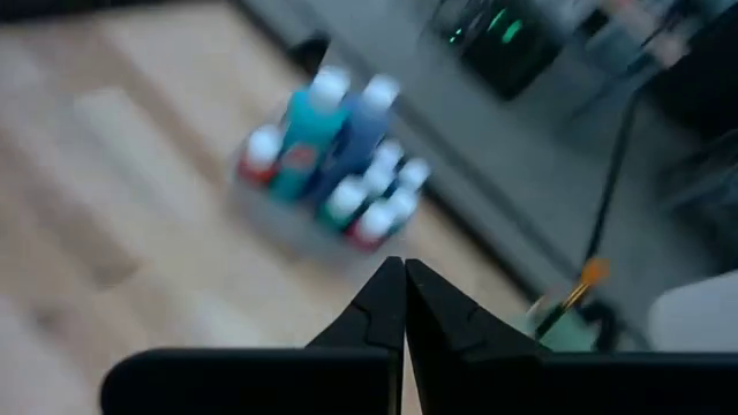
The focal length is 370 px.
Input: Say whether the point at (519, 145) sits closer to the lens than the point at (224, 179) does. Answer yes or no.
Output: No
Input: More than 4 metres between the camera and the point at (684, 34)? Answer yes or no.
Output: No
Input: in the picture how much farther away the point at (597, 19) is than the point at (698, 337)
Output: 2.38 metres
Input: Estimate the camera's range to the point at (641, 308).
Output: 2.13 metres
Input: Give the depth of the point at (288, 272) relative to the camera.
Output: 0.38 metres
